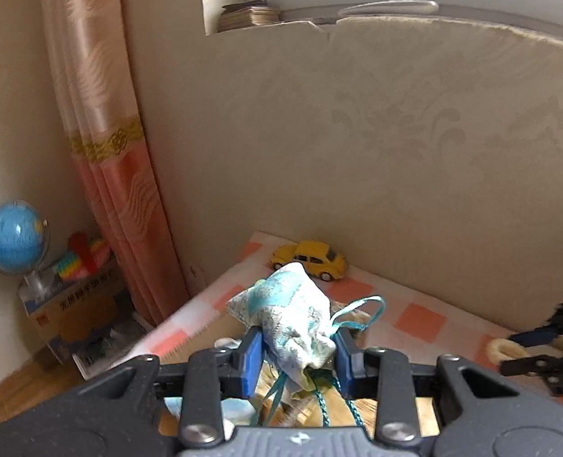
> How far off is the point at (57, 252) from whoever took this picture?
around 97.0 centimeters
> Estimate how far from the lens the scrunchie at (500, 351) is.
around 26.1 centimeters
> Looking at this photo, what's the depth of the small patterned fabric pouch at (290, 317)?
around 13.5 centimeters
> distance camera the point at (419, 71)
around 31.4 centimeters
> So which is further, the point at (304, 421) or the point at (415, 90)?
the point at (415, 90)
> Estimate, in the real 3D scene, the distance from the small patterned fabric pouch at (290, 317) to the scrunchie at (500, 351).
around 25.7 centimeters
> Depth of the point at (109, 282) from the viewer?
around 90.5 centimeters
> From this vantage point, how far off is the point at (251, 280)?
around 49.8 centimeters
